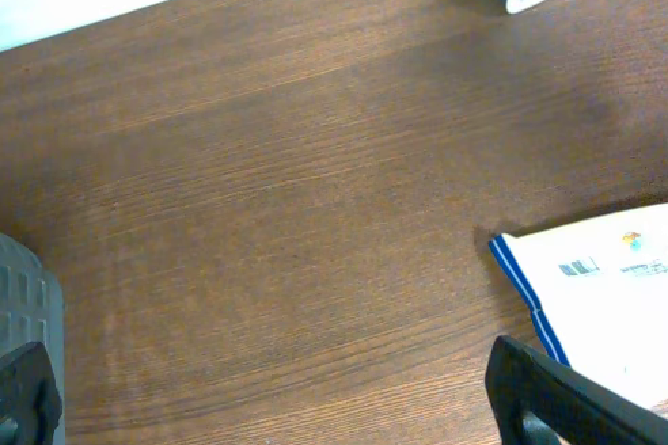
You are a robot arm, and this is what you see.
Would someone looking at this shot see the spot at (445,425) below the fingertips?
yes

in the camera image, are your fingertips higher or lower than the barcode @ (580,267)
lower

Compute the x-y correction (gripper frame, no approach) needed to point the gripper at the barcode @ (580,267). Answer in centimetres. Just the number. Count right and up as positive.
+22.8, -10.9

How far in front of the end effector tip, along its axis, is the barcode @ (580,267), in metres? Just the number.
0.201

